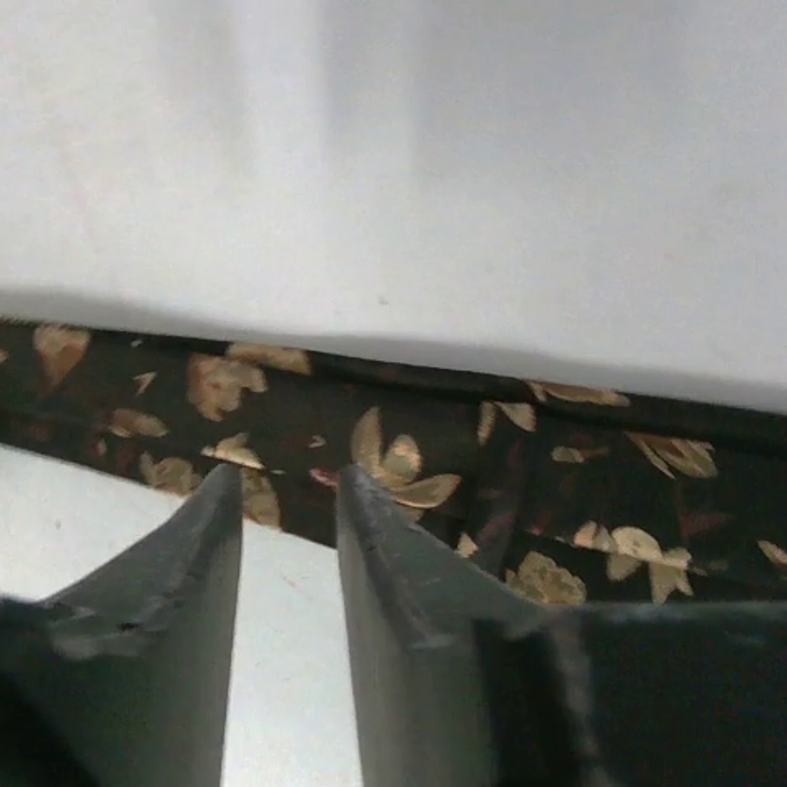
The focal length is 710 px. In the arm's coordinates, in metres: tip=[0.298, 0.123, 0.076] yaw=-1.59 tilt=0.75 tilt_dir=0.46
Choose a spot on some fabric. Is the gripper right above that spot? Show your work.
Fabric: at (614, 495)
Where the gripper would land: (370, 413)
Offset right in the image ≈ 0.065 m
Offset up in the image ≈ -0.016 m
Image right, in the arm's axes = (cos(yaw), sin(yaw)) = (cos(-1.59), sin(-1.59)) = (-0.019, -1.000)
Image up, in the arm's axes = (-sin(yaw), cos(yaw)) = (1.000, -0.019)
Move = offset right × image right + offset up × image up = 0.065 × (-0.019, -1.000) + (-0.016) × (1.000, -0.019) = (-0.017, -0.065) m
New position = tip + move = (0.298, 0.123) + (-0.017, -0.065) = (0.281, 0.058) m
Distance to move = √((-0.017)² + (-0.065)²) = 0.067 m
Lined up (within 0.02 m)? 0.067 ≥ 0.02, so no
